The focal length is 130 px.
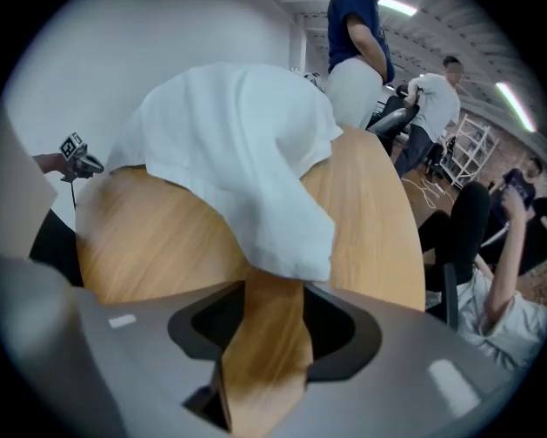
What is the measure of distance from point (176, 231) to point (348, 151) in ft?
1.26

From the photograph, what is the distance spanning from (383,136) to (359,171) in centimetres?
121.8

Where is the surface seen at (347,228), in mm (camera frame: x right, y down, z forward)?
(98, 13, 159)

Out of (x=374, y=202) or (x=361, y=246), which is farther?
(x=374, y=202)

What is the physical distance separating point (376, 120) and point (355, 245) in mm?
1443

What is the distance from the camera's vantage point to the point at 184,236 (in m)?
0.15

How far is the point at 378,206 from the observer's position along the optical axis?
0.592 feet

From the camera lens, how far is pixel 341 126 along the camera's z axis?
40.0 cm

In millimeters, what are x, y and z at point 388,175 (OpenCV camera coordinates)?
(259, -99, 232)

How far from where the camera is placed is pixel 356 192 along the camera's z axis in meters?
0.20

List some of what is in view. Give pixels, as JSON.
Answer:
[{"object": "table", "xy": [150, 240]}]

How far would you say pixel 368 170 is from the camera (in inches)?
9.30

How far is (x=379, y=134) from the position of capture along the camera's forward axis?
2.817 ft

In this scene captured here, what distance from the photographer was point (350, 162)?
25.0 cm

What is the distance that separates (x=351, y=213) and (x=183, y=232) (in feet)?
0.76

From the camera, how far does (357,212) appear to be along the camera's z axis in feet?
0.57

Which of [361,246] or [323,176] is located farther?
[323,176]
